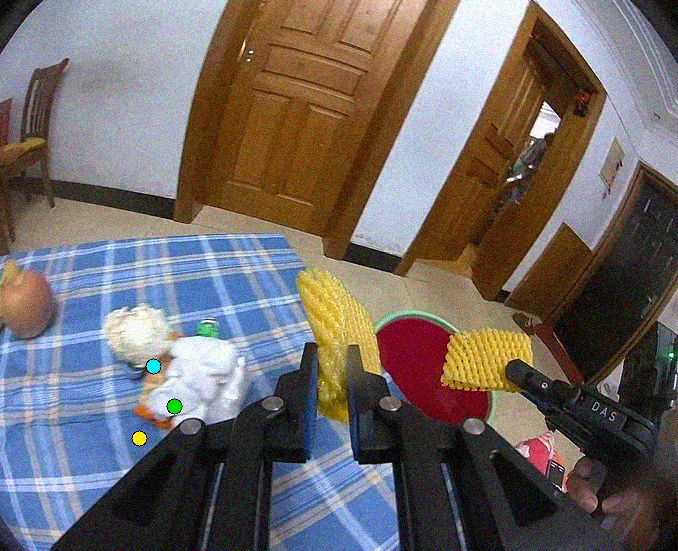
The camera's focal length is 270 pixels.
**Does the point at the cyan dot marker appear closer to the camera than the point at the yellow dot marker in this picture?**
no

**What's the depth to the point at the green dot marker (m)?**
0.150 meters

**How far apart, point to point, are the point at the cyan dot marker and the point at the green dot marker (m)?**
0.056 meters

